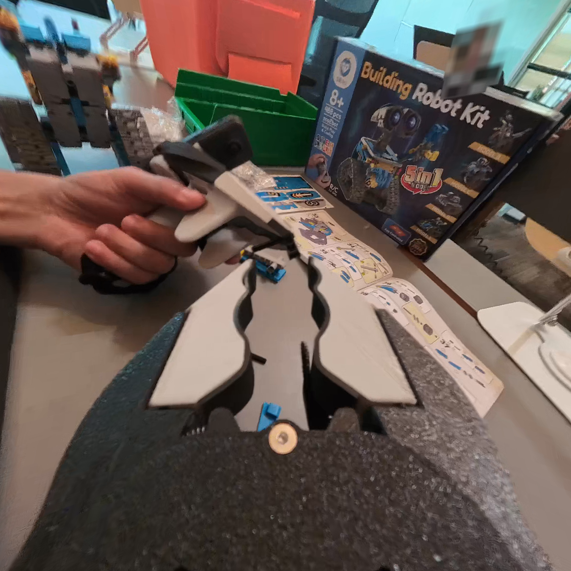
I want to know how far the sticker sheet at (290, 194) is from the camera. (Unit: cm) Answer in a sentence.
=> Seen from the camera, the sticker sheet at (290, 194) lies at a depth of 46.7 centimetres.
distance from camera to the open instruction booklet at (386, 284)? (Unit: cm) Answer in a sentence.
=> From the viewpoint of this photo, the open instruction booklet at (386, 284) is 34.3 centimetres away.
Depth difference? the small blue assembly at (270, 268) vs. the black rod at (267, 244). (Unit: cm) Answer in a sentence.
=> Taking the black rod at (267, 244) as the reference, the small blue assembly at (270, 268) is farther away by 12.3 centimetres.
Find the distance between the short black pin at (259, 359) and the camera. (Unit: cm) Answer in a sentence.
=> The camera sees the short black pin at (259, 359) at a depth of 22.5 centimetres.
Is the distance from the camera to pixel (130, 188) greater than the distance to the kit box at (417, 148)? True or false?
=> False.
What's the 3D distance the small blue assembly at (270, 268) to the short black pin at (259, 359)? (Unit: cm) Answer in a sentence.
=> The straight-line distance between the small blue assembly at (270, 268) and the short black pin at (259, 359) is 11.2 centimetres.
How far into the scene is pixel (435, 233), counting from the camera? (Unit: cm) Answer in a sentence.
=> Looking through the camera, pixel (435, 233) is about 39.0 centimetres away.
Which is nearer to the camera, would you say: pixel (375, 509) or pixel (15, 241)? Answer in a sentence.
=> Comparing pixel (375, 509) with pixel (15, 241), the nearer to the camera is pixel (375, 509).
